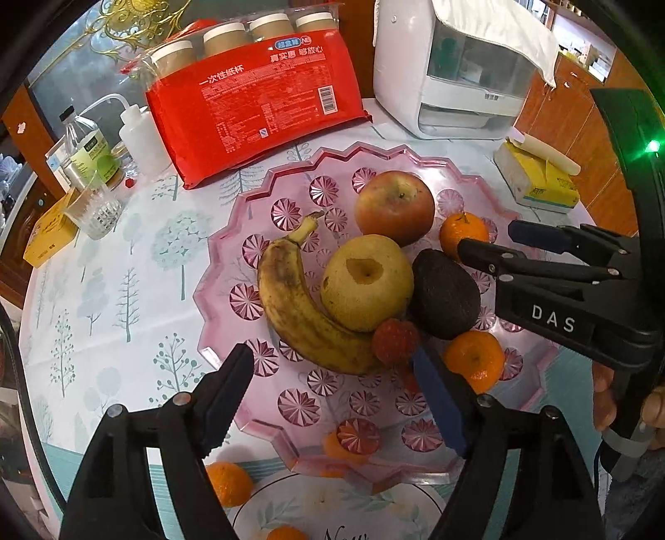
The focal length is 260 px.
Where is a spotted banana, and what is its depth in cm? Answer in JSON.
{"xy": [290, 307], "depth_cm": 16.6}
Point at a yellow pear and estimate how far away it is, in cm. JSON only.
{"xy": [366, 283], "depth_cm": 16.8}
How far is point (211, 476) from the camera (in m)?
0.132
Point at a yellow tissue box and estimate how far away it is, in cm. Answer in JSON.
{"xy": [536, 178], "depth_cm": 24.5}
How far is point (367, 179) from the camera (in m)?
0.233
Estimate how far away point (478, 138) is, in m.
0.348
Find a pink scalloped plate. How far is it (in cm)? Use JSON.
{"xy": [233, 258], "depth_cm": 18.2}
